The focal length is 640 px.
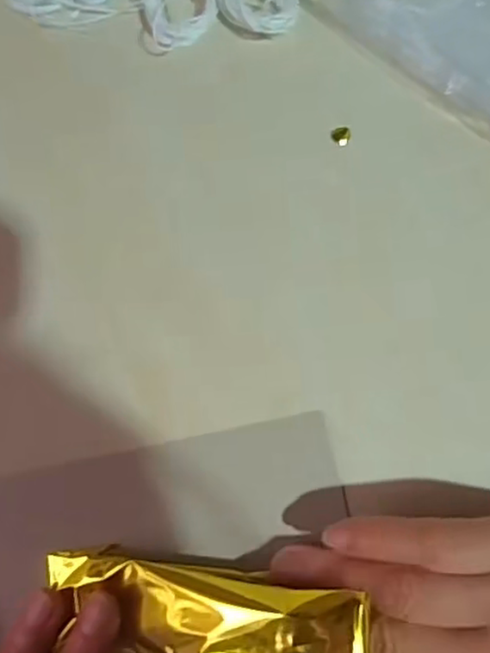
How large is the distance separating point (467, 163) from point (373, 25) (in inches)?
3.05

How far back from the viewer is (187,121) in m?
0.292

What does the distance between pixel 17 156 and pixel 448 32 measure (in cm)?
20.0

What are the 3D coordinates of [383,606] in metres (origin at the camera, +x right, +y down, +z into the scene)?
(0.046, 0.093, 0.208)

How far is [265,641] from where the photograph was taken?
205 millimetres

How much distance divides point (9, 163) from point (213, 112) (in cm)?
9.2

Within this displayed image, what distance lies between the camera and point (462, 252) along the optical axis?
0.911 feet

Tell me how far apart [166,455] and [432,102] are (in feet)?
0.648

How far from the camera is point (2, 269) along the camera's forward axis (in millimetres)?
268

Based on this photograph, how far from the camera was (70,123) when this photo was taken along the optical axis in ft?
0.958

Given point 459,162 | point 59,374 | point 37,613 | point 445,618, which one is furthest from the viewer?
point 459,162

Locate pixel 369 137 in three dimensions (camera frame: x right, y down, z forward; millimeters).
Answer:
(56, -85, 292)

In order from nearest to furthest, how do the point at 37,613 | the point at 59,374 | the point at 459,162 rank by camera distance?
the point at 37,613, the point at 59,374, the point at 459,162

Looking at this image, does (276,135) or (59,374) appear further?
(276,135)

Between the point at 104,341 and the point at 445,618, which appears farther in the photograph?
the point at 104,341

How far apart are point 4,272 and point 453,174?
0.199 metres

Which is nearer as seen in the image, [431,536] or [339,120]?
[431,536]

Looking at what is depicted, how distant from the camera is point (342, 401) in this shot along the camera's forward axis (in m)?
0.260

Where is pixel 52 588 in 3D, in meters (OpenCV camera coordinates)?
(-0.071, 0.097, 0.233)

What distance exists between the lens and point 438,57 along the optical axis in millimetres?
293

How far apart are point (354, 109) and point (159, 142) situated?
0.090 metres

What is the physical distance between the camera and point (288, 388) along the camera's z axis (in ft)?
0.863

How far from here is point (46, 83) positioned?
296 millimetres
